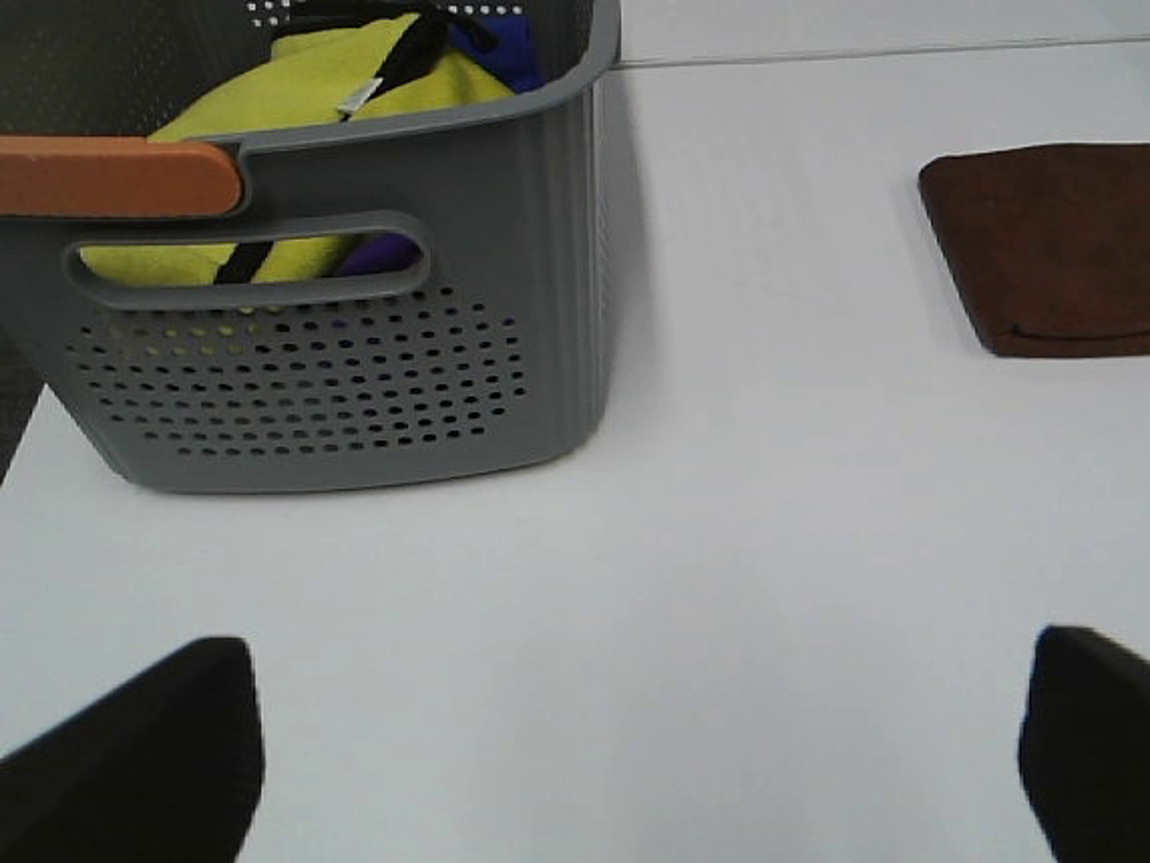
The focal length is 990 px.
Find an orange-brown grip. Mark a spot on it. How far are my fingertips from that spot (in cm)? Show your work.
Where the fingertips would meet: pixel (639, 699), depth ≈ 12.1 cm
Orange-brown grip: pixel (121, 178), depth ≈ 28.3 cm
Forward = object depth − fingertip depth = 28.3 − 12.1 = 16.2 cm
Right of the fingertips ≈ -14.6 cm
Down from the fingertips ≈ -10.5 cm
Distance = √(forward² + right² + down²) = √(16.2² + (-14.6)² + (-10.5)²) = 24.2 cm
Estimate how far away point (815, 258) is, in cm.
52.5
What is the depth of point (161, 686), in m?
0.101
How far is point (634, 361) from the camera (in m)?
0.483
